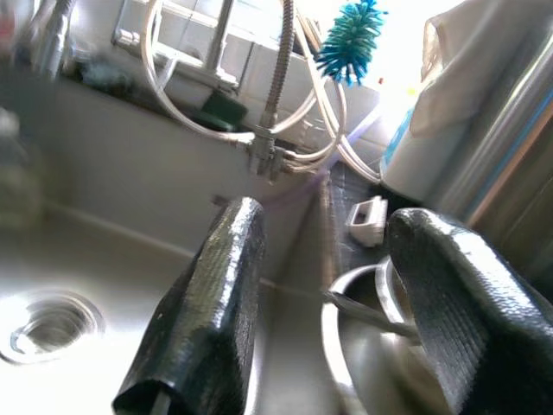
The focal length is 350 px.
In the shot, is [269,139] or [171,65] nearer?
[269,139]

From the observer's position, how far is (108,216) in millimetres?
597

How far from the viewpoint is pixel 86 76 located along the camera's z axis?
49.6cm

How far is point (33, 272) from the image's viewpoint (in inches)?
19.17

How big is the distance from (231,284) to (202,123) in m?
0.469

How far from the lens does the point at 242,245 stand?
71 millimetres

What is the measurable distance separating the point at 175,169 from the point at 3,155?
9.17 inches

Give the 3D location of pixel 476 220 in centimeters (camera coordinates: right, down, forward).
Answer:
(18.6, 1.6, 31.7)

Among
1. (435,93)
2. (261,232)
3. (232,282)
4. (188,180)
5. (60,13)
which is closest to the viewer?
(232,282)

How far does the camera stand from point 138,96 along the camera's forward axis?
508 mm

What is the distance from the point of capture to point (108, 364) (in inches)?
16.32

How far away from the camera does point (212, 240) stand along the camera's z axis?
2.84 inches

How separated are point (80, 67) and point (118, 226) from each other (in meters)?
0.260

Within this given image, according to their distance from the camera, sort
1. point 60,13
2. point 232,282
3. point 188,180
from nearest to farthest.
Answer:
point 232,282 → point 60,13 → point 188,180

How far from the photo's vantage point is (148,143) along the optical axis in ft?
1.731

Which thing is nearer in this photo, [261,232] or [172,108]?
[261,232]

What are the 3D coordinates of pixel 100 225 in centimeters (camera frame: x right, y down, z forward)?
(-30.5, 4.0, 60.1)

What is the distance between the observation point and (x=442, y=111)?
1.239 ft

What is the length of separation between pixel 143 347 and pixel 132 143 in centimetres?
52.7

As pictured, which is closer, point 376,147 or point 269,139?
point 269,139

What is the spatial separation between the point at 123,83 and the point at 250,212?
0.517m

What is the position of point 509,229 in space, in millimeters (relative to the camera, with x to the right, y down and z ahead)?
(211, 25, 308)

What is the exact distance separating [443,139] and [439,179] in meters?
0.046
